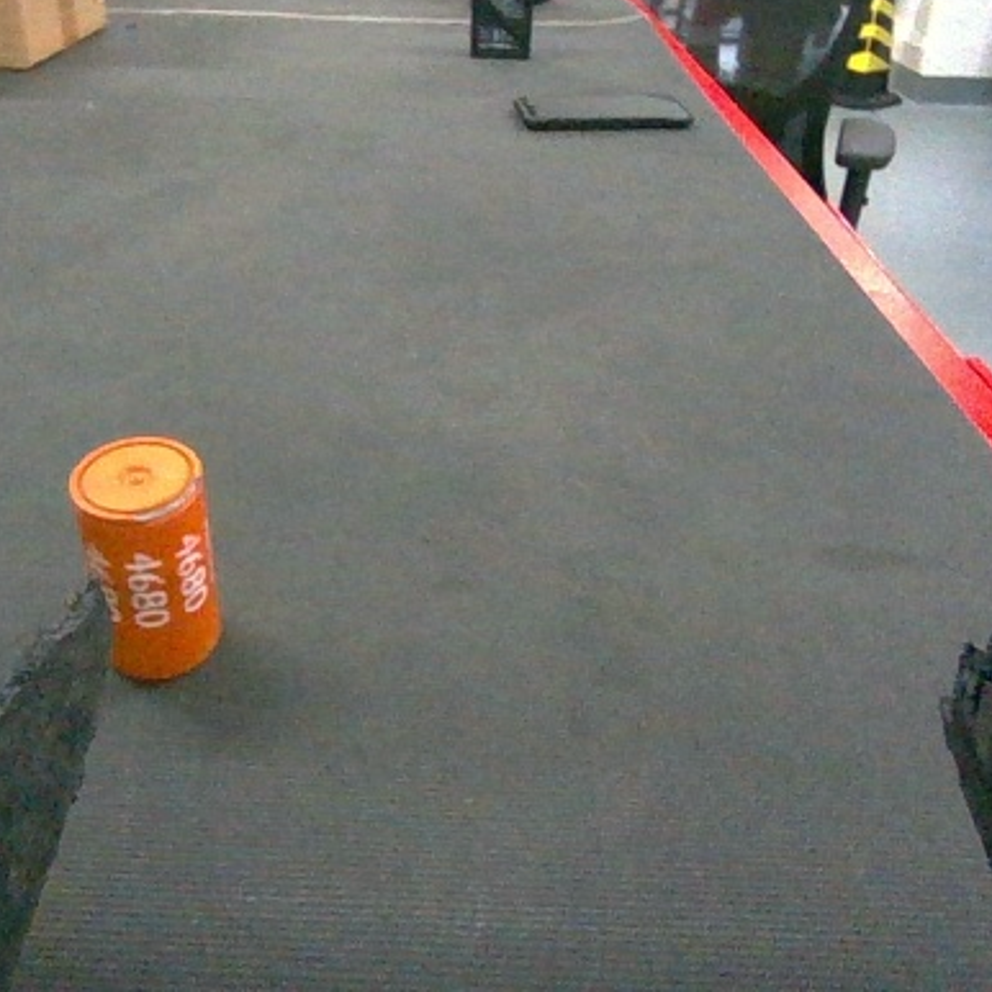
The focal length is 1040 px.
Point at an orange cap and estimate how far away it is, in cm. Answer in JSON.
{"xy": [147, 558], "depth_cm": 35.1}
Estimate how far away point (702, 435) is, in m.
0.543
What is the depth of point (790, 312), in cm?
68.0
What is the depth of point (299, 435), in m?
0.533
